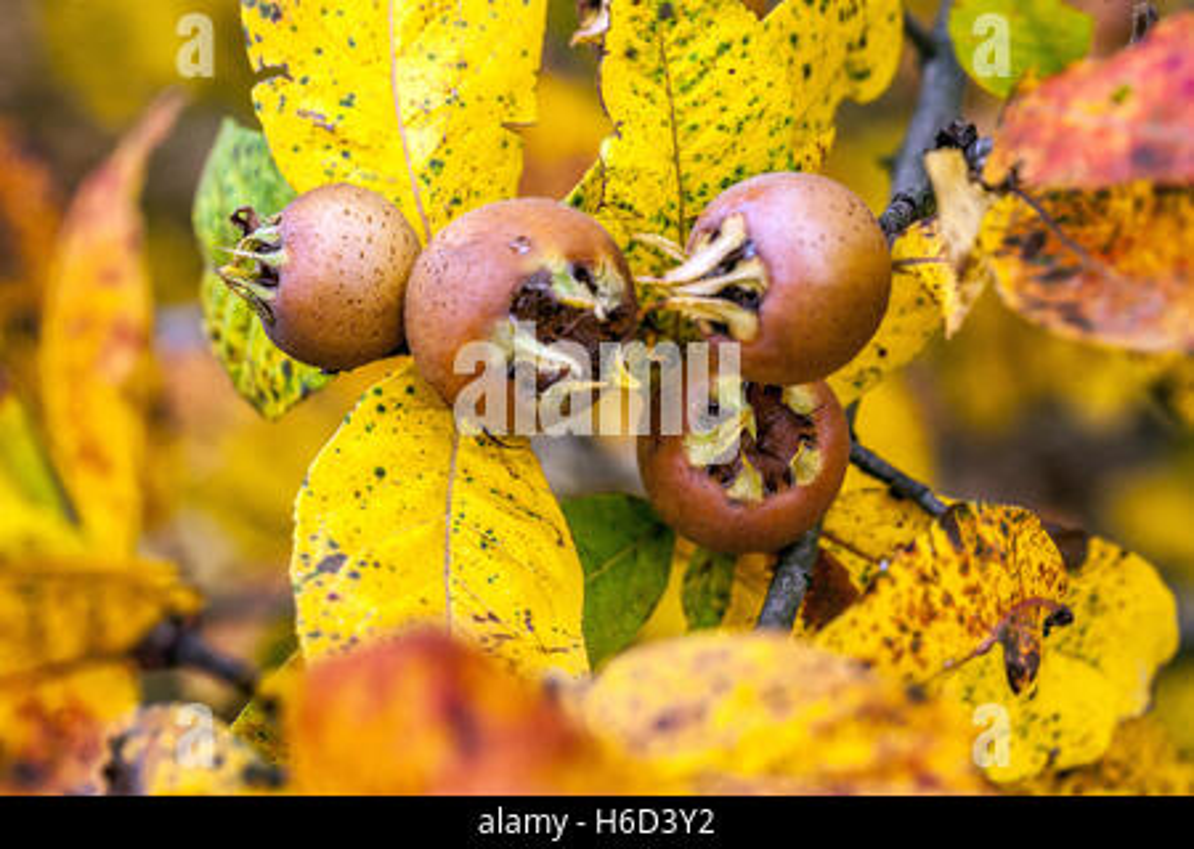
which one closer to camera, the green leaf seen at <221, 306> or the medlar fruit seen at <784, 277>?
The medlar fruit

distance the cluster of fruit seen at <590, 301> and the green leaf seen at <221, 306>
4.3 inches

The medlar fruit seen at <784, 277> to the fruit calyx seen at <566, 322>, how far?
1.3 inches

How far back from the lens is the cluster of fruit seen at <590, 301>?
10.0 inches

How far apart are the point at <415, 62> and the point at <845, 632> in real space, point to point?
4.6 inches

What's the length of the vector from the point at <359, 457> to the point at <492, 709>?
3.3 inches

Tell me the distance from the viewpoint to the fruit calyx seen at <566, 322>.
10.0 inches

Along the viewing direction, how far away is the point at <415, 62>?
11.4 inches

